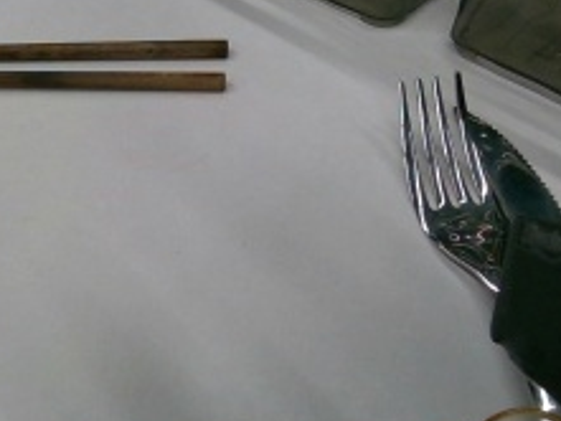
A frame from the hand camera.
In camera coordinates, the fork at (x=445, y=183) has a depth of 18.2 centimeters.
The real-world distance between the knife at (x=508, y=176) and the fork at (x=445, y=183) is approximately 1.8 centimeters.
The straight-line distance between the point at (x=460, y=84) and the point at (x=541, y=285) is 13.2 centimeters.
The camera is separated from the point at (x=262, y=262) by 16.5 centimeters.
